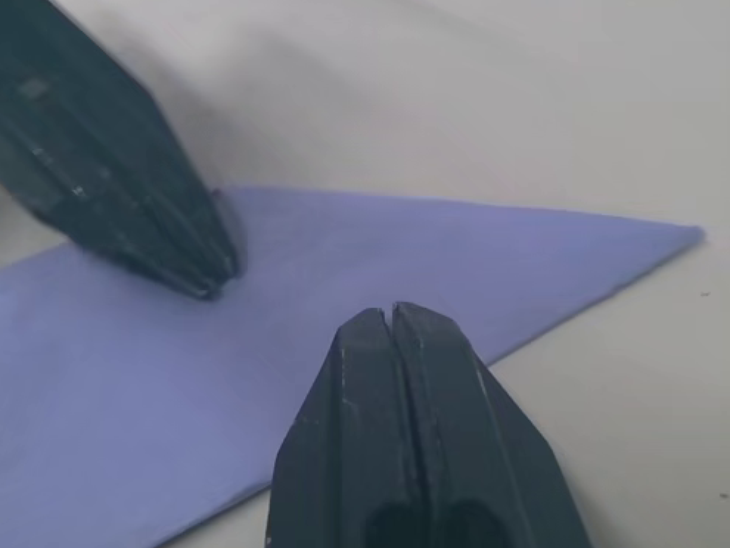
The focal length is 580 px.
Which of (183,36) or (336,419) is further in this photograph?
(183,36)

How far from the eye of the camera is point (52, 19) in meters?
0.113

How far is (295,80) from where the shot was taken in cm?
15.3

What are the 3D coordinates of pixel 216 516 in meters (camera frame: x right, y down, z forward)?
(-0.023, 0.037, 0.088)

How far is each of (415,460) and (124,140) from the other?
8.2 cm

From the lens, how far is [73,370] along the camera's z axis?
107 mm

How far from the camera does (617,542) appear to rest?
78mm

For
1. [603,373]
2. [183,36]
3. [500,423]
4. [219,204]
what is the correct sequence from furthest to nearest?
[183,36]
[219,204]
[603,373]
[500,423]

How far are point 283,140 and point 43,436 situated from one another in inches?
3.20

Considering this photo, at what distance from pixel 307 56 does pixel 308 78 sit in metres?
0.011

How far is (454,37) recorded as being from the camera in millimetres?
152

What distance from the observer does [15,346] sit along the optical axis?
0.373 ft

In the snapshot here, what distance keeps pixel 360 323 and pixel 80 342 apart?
2.34 inches

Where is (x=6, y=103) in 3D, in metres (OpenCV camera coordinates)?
(-0.069, -0.033, 0.107)

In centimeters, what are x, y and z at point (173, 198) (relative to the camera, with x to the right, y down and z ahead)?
(-3.6, -1.4, 10.5)

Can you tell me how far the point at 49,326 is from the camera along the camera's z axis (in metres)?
0.115

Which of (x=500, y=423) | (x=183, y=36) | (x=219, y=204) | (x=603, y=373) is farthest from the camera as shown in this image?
(x=183, y=36)

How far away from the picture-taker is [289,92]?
0.492 ft

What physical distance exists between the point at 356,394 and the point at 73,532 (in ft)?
0.184

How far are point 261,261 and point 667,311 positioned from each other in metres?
0.073

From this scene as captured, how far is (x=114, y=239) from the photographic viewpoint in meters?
0.104

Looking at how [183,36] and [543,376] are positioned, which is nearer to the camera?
[543,376]

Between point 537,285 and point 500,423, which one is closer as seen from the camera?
point 500,423
